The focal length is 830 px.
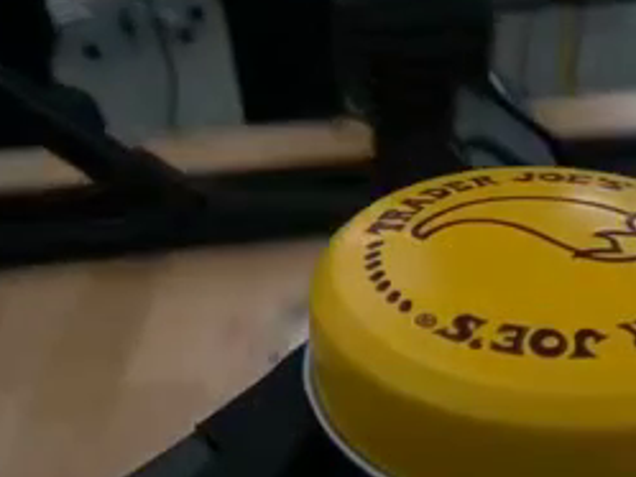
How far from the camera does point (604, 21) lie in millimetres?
3226

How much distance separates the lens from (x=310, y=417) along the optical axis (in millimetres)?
80

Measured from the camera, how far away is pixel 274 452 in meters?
0.07

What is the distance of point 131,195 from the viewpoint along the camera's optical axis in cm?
51.2

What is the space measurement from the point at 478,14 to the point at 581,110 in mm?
222

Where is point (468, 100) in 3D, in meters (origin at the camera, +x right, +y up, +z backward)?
(0.095, 0.086, -0.510)

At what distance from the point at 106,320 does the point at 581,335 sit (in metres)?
0.42

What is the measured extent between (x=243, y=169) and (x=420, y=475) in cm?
50.5

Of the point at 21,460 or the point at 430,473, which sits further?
the point at 21,460

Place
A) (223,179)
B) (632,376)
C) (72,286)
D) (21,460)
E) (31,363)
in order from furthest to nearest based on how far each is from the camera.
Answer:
(223,179), (72,286), (31,363), (21,460), (632,376)

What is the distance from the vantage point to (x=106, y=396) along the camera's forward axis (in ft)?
1.35

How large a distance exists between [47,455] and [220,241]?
0.570 ft

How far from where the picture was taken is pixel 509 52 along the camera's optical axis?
9.239ft

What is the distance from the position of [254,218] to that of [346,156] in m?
0.09

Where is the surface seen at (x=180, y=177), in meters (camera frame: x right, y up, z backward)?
(-0.079, 0.037, -0.515)

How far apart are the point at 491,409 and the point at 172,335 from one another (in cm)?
39.3

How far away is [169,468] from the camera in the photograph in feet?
0.23

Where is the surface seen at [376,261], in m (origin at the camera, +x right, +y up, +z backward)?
(0.006, -0.002, -0.083)

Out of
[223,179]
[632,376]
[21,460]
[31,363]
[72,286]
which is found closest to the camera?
[632,376]

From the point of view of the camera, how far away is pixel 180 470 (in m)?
0.07

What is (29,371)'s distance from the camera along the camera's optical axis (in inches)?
17.35

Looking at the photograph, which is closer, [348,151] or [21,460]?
[21,460]

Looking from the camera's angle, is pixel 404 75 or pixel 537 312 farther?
pixel 404 75
